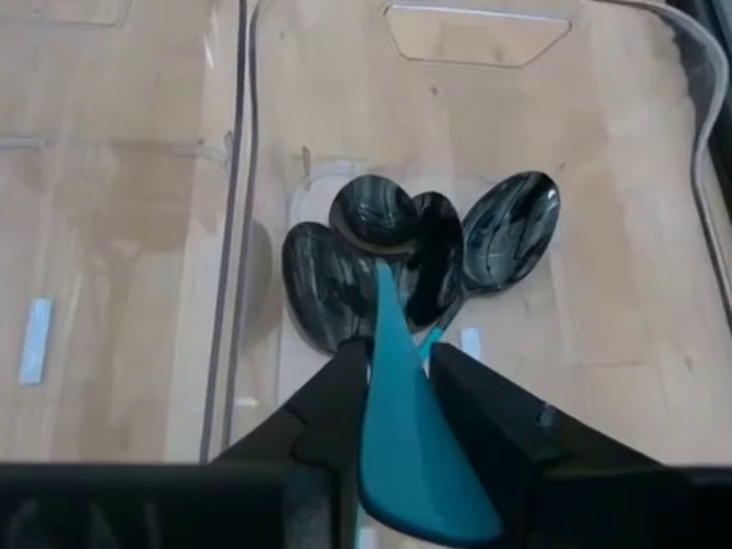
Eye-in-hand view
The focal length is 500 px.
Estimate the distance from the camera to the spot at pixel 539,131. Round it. 29 centimetres.
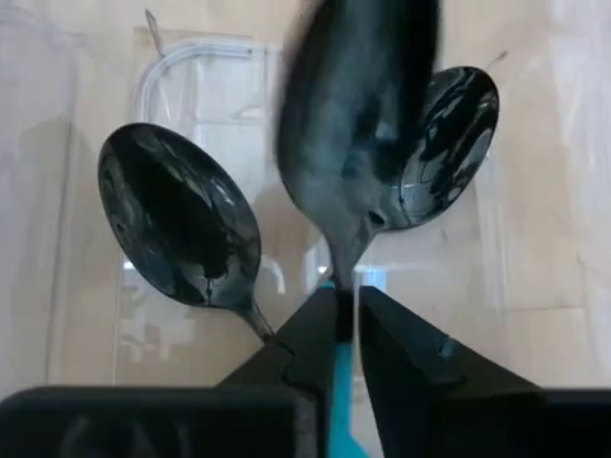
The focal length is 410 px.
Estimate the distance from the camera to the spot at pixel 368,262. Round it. 16 centimetres.
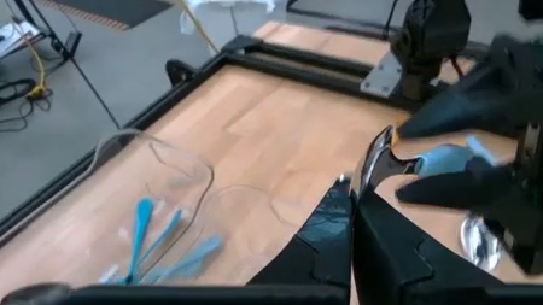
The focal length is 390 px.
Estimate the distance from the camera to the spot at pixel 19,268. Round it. 50 centimetres.
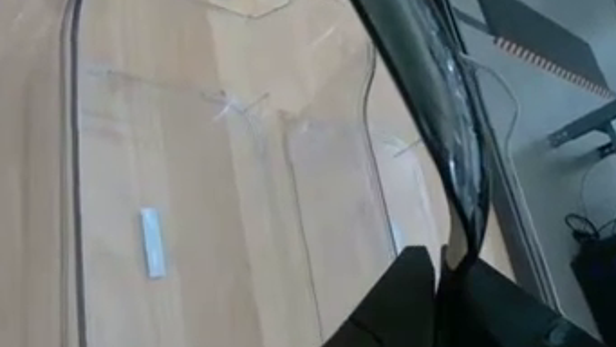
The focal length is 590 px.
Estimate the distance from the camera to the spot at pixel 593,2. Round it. 417 centimetres.
